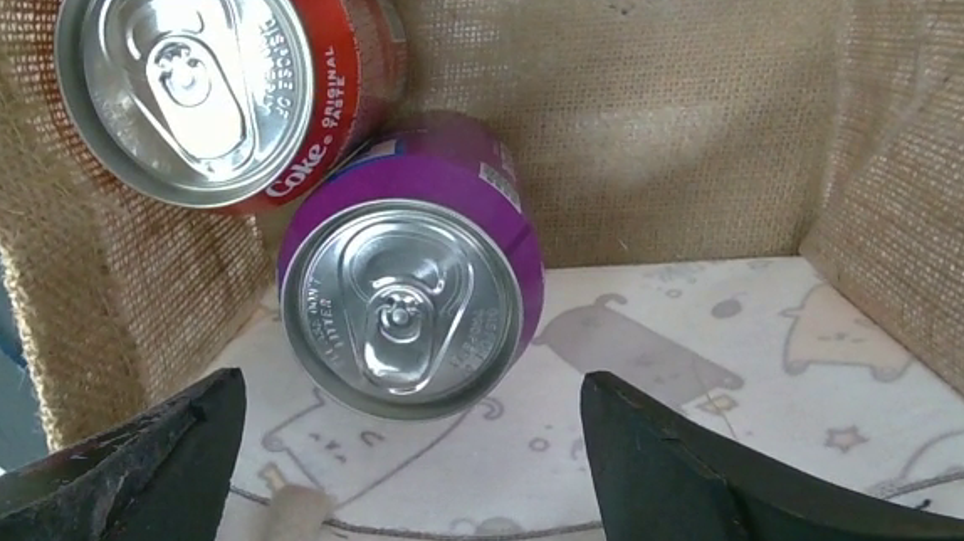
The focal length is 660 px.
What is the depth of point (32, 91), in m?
0.122
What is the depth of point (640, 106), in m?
0.233
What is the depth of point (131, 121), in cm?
13.7
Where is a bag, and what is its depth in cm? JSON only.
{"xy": [726, 96], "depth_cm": 23.0}
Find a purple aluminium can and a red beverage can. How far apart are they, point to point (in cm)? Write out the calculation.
Purple aluminium can: pixel (413, 281), depth ≈ 14.4 cm
Red beverage can: pixel (230, 59), depth ≈ 13.0 cm
Difference across the image ≈ 5.7 cm
Depth difference = 14.4 - 13.0 = 1.4 cm
Total distance = √(difference across the image² + depth difference²) = √(5.7² + 1.4²) = 5.9 cm
